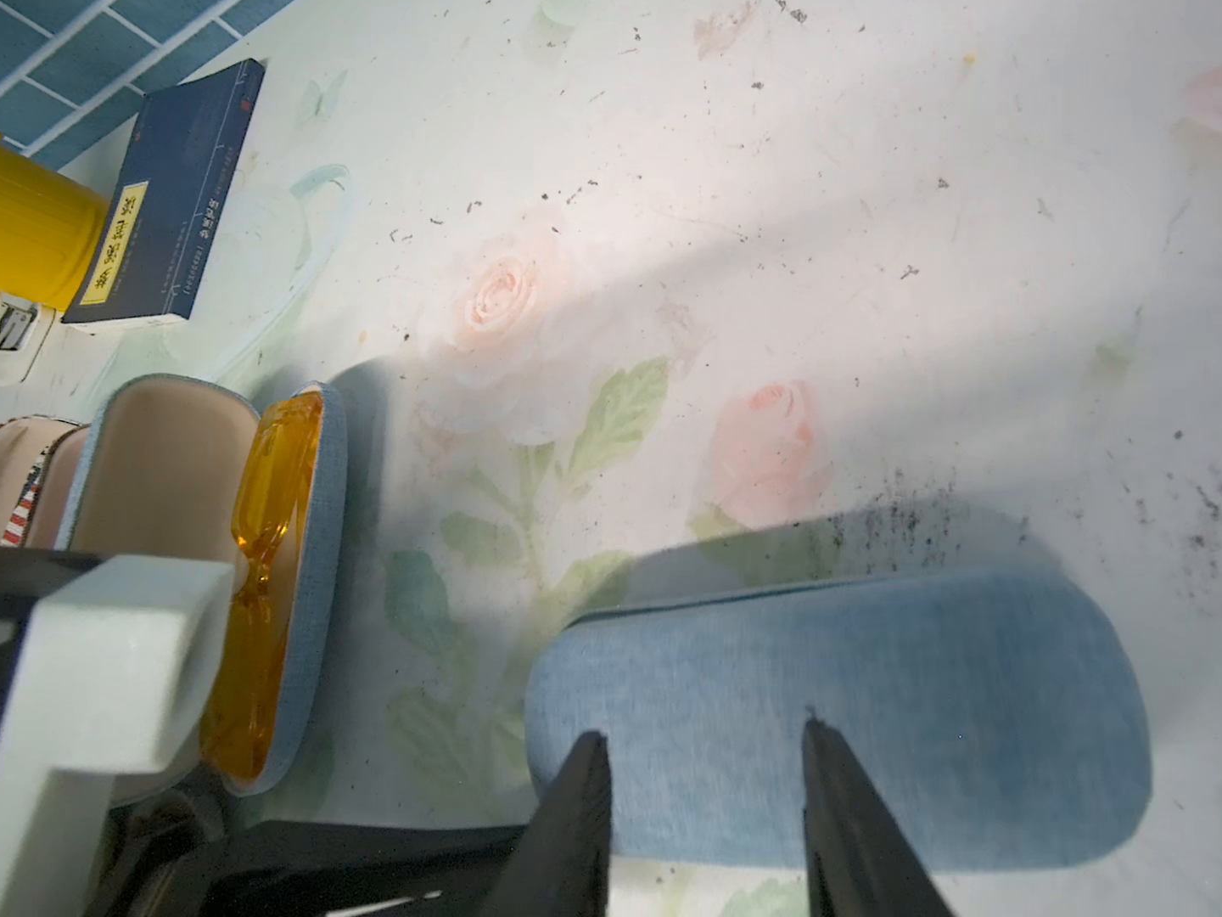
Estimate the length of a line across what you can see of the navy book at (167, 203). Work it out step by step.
True span ~ 19.1 cm
Opposite edges: (122, 326), (216, 72)
Span in pixels = sqrt((216 - 122)**2 + (326 - 72)**2) = 271 px
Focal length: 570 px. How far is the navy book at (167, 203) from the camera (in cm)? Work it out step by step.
Depth = focal length * true span / span in pixels = 570 * 19.1 / 271 = 40.2 cm
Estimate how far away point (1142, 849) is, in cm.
14.0
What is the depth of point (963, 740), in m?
0.124
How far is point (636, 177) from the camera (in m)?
0.259
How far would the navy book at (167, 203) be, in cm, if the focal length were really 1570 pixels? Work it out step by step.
Depth = focal length * true span / span in pixels = 1570 * 19.1 / 271 = 110.7 cm
